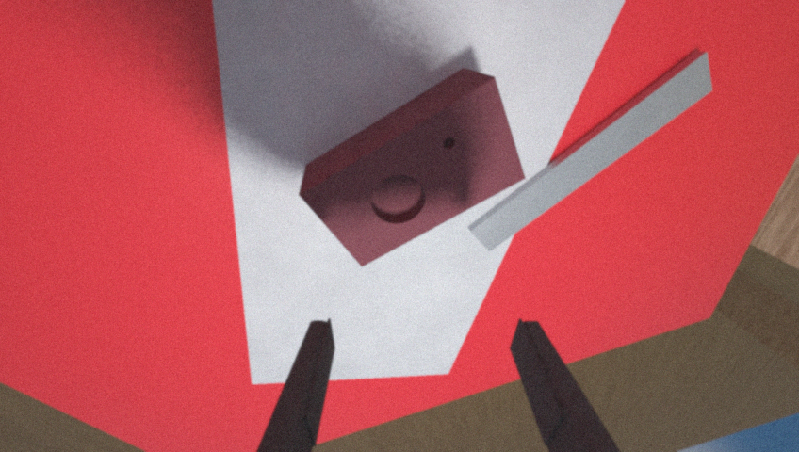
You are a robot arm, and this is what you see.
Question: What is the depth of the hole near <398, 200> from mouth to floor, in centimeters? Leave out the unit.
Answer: 1.0

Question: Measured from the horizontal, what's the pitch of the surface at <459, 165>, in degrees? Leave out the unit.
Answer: 0

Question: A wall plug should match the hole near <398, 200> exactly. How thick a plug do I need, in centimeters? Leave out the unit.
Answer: 3.1

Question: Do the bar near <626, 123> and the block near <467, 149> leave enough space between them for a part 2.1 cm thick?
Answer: Yes.

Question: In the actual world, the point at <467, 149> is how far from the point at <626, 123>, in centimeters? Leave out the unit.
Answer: 13.4

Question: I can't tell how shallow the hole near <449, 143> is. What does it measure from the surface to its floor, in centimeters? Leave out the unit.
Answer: 0.5

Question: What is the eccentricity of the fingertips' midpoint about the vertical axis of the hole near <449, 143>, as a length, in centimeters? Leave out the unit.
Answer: 5.4

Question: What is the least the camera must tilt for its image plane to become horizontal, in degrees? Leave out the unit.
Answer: 34

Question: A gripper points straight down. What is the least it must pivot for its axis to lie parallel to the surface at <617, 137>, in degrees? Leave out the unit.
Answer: 90

